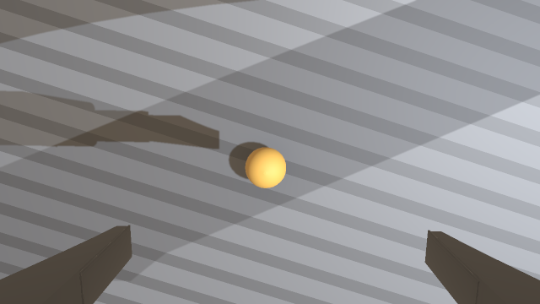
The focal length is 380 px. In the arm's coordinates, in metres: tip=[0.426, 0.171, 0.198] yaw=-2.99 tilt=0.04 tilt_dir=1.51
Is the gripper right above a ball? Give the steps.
Ball: at (265, 167)
Where the gripper would land: (279, 162)
Error right in the image: about -0.010 m
Error up in the image: about -0.003 m
Image right, in the arm's axes = (cos(yaw), sin(yaw)) = (cos(-2.99), sin(-2.99)) = (-0.989, -0.151)
Image up, in the arm's axes = (-sin(yaw), cos(yaw)) = (0.151, -0.989)
Move = error right * image right + error up * image up = -0.010 * (-0.989, -0.151) + (-0.003) * (0.151, -0.989) = (0.009, 0.004) m
Target = tip + move = (0.426, 0.171) + (0.009, 0.004) = (0.435, 0.175) m
Distance to move = sqrt(0.009^2 + 0.004^2) = 0.010 m
Lined up (within 0.02 m)? 0.010 < 0.02, so yes
